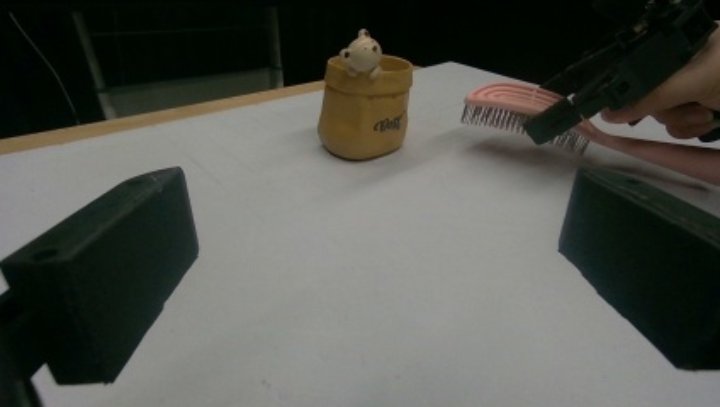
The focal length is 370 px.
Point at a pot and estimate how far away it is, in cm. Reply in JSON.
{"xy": [365, 105], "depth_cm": 30.5}
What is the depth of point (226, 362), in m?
0.162
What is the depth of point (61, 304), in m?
0.054
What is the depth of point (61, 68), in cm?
129.9
